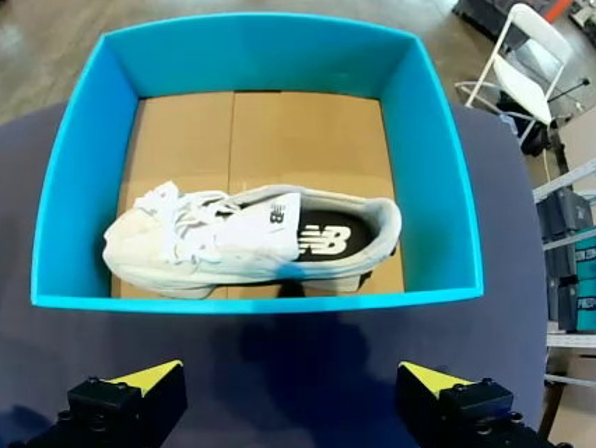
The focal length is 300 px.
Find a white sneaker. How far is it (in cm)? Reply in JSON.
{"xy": [178, 244], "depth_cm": 23.5}
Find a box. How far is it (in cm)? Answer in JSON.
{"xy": [224, 52], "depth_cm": 28.1}
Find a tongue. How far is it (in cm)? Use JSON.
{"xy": [262, 227], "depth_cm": 21.7}
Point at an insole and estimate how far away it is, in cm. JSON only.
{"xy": [330, 237], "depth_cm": 28.8}
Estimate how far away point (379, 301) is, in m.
0.197
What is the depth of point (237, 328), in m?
0.318
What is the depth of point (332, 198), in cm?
26.3
